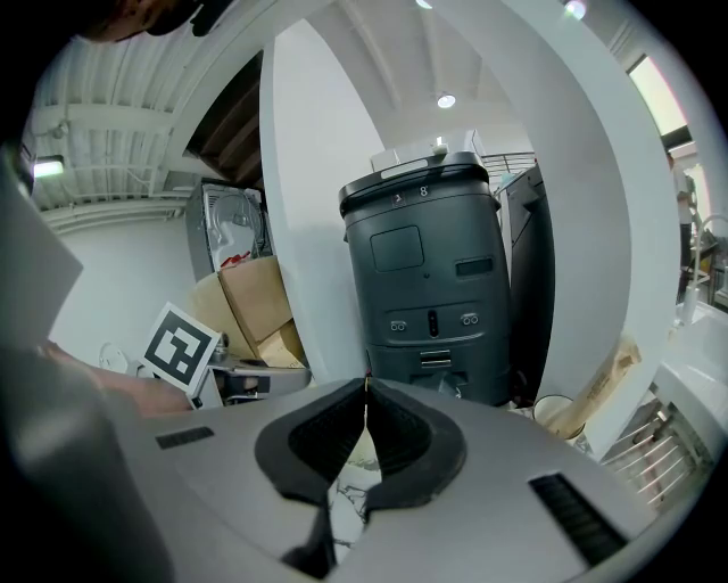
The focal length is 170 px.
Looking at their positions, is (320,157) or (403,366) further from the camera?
(320,157)

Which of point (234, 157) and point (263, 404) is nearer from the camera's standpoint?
point (263, 404)

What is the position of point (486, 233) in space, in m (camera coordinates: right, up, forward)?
(0.349, 0.172, 0.432)

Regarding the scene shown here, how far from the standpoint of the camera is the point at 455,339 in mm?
508

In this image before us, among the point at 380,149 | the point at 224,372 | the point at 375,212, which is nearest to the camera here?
the point at 224,372

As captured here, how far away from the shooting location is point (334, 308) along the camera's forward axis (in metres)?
0.76

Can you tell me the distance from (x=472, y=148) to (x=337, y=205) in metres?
5.80

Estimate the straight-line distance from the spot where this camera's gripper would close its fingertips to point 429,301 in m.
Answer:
0.45

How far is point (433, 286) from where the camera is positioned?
0.50 m

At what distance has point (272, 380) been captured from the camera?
0.17 meters

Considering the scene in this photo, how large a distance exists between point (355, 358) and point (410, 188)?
0.79m

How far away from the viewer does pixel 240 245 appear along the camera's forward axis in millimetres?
1127

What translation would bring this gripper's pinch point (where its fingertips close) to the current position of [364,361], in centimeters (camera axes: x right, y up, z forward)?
(-1.0, -34.7, 84.7)

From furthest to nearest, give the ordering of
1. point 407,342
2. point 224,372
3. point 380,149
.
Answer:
point 380,149, point 407,342, point 224,372

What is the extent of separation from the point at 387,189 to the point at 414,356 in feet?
1.80

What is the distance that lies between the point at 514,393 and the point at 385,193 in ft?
3.20

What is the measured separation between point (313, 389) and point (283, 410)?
3.0 cm

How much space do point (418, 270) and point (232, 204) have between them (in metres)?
1.50

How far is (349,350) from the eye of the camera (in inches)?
32.74

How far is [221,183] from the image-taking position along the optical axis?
3.218 feet

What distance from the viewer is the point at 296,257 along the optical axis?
574 mm

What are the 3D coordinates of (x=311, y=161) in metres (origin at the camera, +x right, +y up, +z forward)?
(-0.266, 0.620, 0.674)

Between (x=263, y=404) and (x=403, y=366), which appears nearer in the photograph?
(x=263, y=404)

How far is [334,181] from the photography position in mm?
864

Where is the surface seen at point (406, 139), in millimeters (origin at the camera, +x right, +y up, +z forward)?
(1131, 4415, 3924)

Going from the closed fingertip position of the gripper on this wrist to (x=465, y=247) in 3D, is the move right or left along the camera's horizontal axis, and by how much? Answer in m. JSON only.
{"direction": "right", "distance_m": 0.292}

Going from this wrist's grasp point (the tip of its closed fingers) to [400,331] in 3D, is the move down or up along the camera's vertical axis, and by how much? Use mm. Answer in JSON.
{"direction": "down", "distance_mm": 81}
